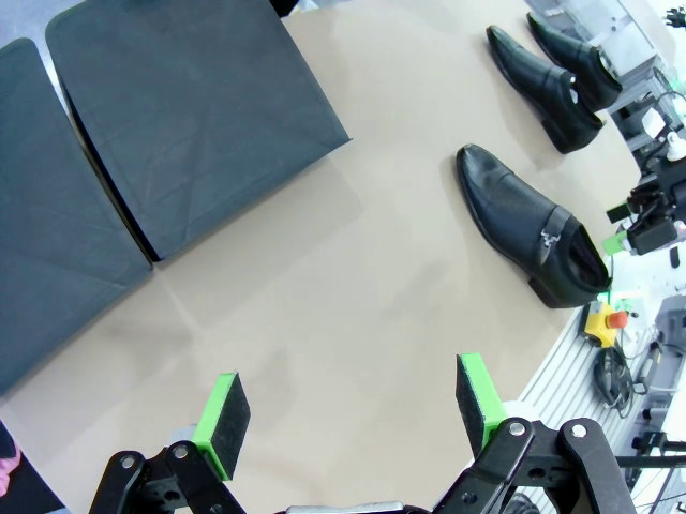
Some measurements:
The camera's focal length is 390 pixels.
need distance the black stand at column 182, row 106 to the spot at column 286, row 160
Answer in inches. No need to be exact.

4 inches.

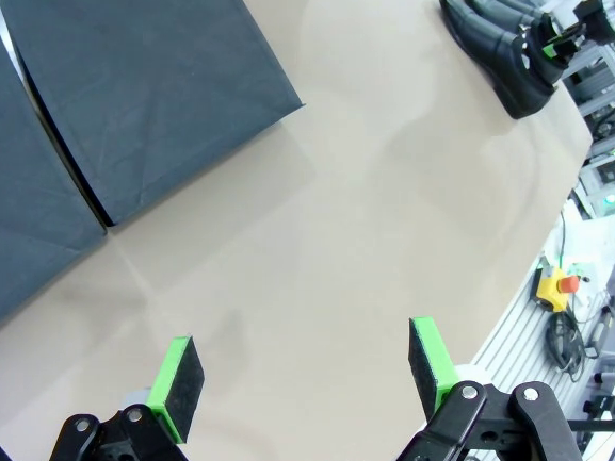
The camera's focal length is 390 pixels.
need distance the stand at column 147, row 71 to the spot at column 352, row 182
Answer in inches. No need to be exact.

10 inches.

